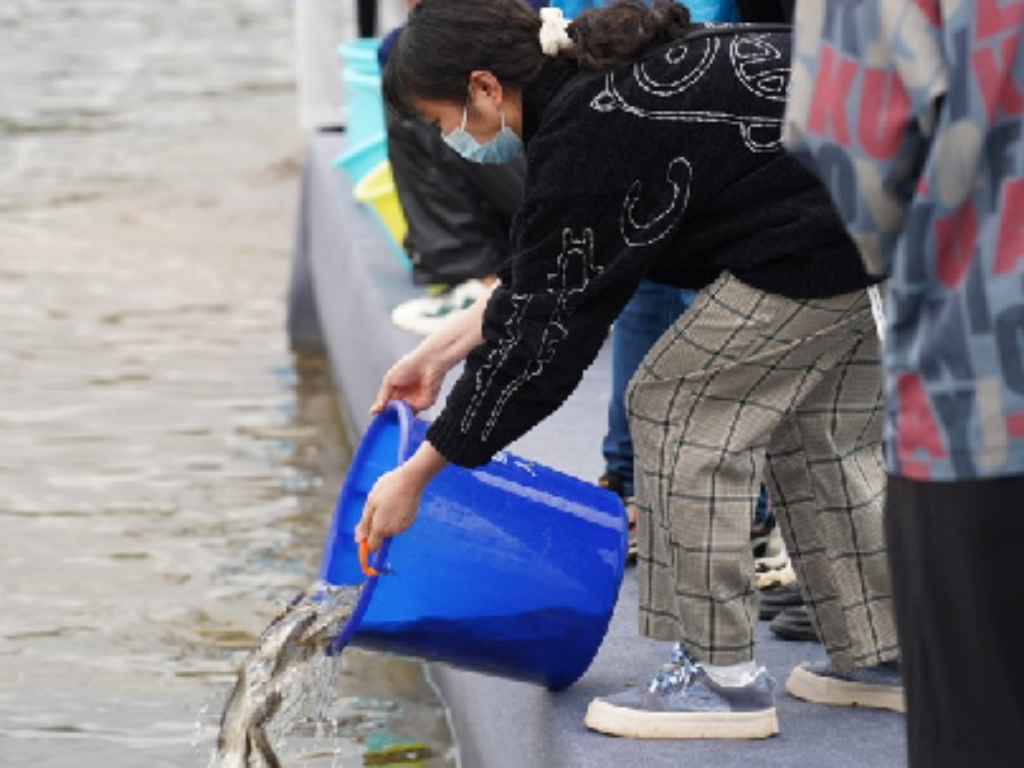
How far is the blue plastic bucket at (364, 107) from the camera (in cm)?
1400.0
